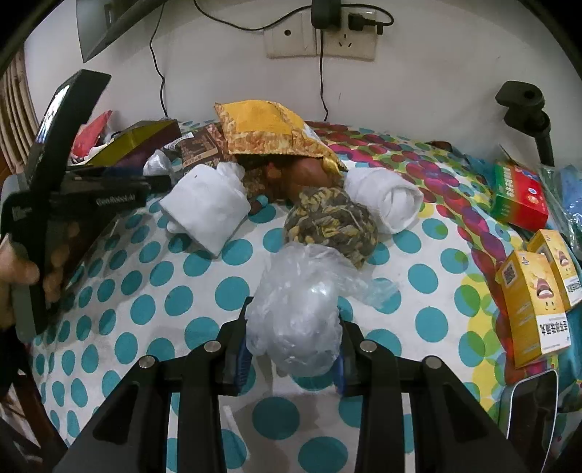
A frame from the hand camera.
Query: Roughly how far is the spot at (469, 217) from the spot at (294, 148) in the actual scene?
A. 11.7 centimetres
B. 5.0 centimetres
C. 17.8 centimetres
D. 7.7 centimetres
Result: C.
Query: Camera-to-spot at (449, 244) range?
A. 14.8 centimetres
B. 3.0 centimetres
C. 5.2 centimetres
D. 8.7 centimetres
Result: A.
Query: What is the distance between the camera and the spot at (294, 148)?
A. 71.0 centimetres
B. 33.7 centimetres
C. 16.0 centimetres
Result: C.
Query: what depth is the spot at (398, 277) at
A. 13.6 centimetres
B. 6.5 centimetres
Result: A.
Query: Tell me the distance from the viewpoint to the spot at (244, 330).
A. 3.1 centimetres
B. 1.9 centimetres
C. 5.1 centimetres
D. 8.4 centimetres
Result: D.
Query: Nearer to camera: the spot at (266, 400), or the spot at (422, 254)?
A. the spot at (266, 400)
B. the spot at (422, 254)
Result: A.
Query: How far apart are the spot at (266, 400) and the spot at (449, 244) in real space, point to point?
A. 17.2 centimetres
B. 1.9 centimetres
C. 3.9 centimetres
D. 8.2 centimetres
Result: A.
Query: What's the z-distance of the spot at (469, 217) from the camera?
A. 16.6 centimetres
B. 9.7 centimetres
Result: A.
